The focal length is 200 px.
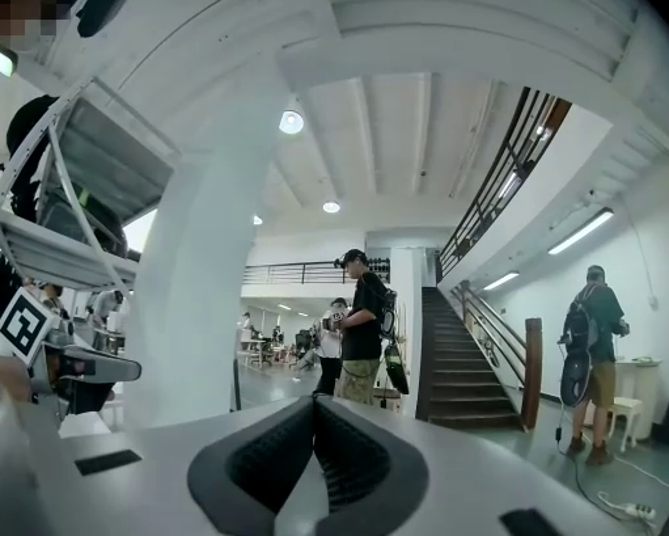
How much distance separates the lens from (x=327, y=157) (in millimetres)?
5187

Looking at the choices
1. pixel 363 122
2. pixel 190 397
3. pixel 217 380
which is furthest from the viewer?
pixel 363 122

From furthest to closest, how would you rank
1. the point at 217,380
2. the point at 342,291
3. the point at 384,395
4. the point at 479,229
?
the point at 342,291 > the point at 479,229 > the point at 384,395 > the point at 217,380

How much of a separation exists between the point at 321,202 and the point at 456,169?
14.165ft

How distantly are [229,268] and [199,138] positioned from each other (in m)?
0.510

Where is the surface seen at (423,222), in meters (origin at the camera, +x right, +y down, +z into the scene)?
(2.853, -1.504, 6.067)

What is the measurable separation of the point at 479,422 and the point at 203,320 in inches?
113.94

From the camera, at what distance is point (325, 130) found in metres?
4.411

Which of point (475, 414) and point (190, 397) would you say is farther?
point (475, 414)

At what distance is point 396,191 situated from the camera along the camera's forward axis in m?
6.340

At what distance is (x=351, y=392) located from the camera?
4.272 feet

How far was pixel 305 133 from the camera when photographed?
163.50 inches

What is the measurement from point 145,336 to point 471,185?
7.205m

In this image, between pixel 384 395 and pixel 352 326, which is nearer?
pixel 352 326

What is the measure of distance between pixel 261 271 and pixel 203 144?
6.217 meters

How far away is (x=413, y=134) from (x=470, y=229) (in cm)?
269.7

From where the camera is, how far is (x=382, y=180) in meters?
5.906

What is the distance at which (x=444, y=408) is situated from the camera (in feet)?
6.204

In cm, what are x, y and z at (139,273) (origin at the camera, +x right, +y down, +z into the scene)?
(-53.7, -0.2, 39.7)

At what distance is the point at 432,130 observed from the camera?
160.59 inches

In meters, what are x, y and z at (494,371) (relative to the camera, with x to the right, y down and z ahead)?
(2.480, 1.484, 2.297)

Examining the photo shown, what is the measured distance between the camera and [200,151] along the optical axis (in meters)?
0.514

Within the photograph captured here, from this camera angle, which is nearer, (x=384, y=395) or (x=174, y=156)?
(x=174, y=156)
